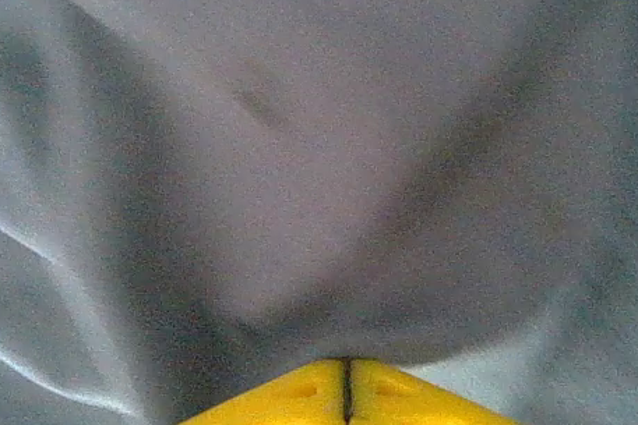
[request] What's the image-vertical offset of the plain slate-grey t-shirt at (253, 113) from the gripper's line in the wrist camera?
(A) up 3.4 centimeters
(B) down 3.4 centimeters
[reply] A
[request] I'm aiming for the plain slate-grey t-shirt: left or right from here?
(A) left
(B) right
[reply] A
[request] How far ahead along the tool axis is the plain slate-grey t-shirt from the TCP?
(A) 4.4 centimeters
(B) 1.4 centimeters
(C) 2.5 centimeters
(D) 0.8 centimeters
[reply] A
